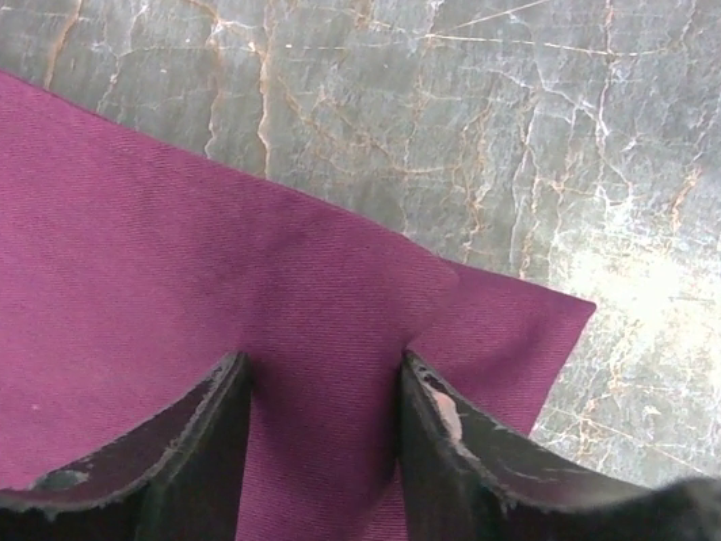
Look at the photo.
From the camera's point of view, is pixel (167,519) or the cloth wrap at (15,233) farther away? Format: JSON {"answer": "cloth wrap at (15,233)"}
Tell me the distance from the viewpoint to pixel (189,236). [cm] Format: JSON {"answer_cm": 15}
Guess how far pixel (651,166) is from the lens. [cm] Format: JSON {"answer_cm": 20}
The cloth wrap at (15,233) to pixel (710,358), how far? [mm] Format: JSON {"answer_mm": 218}
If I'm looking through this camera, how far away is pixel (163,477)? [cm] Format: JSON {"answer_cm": 7}
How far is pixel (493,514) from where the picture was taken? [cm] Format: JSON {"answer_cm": 6}
